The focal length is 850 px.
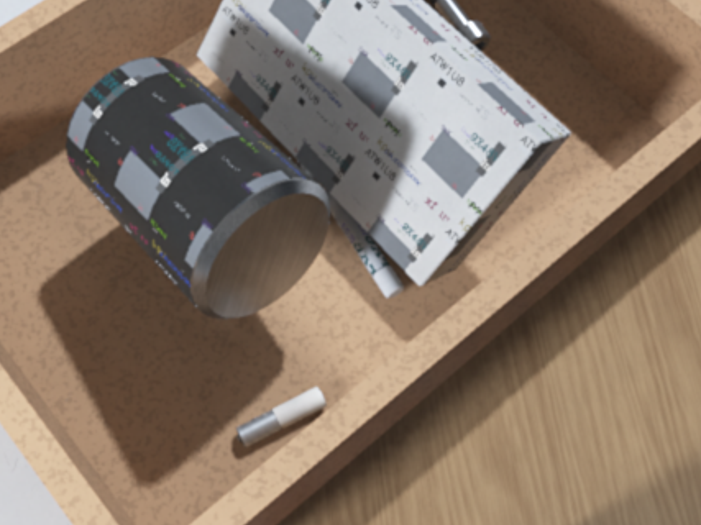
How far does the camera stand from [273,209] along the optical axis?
0.338 m

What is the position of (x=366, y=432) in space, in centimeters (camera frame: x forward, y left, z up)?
(36.5, -0.7, -7.3)

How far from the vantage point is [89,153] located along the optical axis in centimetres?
37.0

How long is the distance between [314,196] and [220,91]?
0.159 meters

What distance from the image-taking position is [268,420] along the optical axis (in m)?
0.397

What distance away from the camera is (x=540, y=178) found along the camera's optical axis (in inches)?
18.50

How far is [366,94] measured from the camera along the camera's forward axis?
0.405 m

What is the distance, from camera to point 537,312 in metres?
0.441

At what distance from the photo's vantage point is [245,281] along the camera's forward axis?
1.171 feet

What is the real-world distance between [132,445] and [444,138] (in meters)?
0.206

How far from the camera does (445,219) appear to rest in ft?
1.299

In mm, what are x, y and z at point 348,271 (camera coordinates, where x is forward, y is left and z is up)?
(441, 1, -5)
